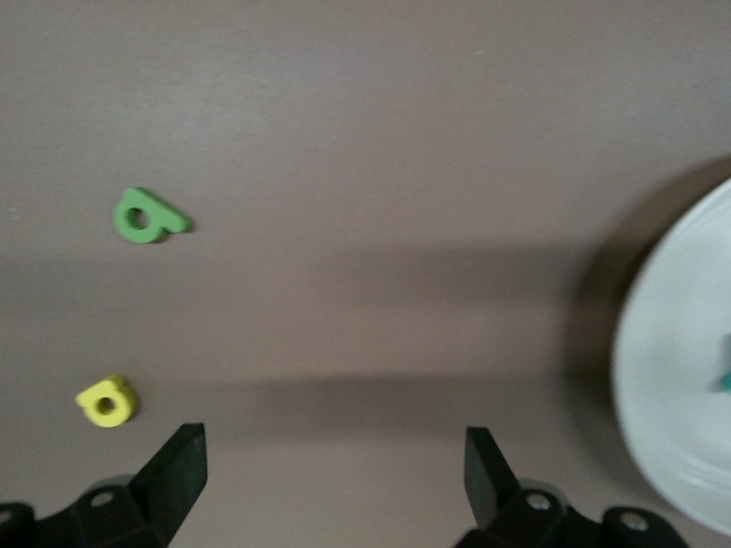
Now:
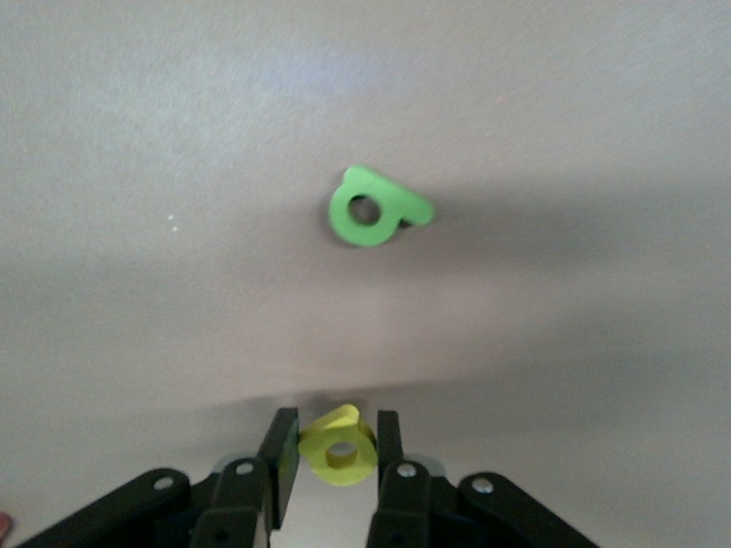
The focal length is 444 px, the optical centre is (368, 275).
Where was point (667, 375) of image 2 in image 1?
[361, 362]
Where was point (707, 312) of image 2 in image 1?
[387, 318]
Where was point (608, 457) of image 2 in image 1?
[320, 421]
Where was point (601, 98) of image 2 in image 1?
[305, 159]
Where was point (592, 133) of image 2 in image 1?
[299, 182]
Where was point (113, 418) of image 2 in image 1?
out of view
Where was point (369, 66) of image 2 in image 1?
[149, 122]
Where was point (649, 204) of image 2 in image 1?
[341, 236]
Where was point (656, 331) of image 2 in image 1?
[351, 329]
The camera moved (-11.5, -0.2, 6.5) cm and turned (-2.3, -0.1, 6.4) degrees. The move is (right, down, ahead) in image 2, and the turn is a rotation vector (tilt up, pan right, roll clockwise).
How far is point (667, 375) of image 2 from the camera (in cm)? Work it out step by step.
Match in image 1: (361, 362)
Lens distortion: small
Without the rotation = (361, 362) rotated by (2.3, 0.1, -6.4) degrees = (371, 344)
Shift in x = 371 - 667 = -296 px
Pixels from centre = 371 - 368 = 3 px
Depth = (focal length * move right - pixels from centre * move ahead) / shift = (444 * (-11.5) - 3 * 6.5) / (-296) = (-5106 - 19.5) / (-296) = -5125.5 / (-296) = 17.3 cm
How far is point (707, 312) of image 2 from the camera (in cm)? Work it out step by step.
Match in image 1: (387, 318)
Lens distortion: small
Without the rotation = (387, 318) rotated by (2.3, 0.1, -6.4) degrees = (391, 298)
Shift in x = 391 - 707 = -316 px
Pixels from centre = 391 - 368 = 23 px
Depth = (focal length * move right - pixels from centre * move ahead) / shift = (444 * (-11.5) - 23 * 6.5) / (-316) = (-5106 - 149.5) / (-316) = -5255.5 / (-316) = 16.6 cm
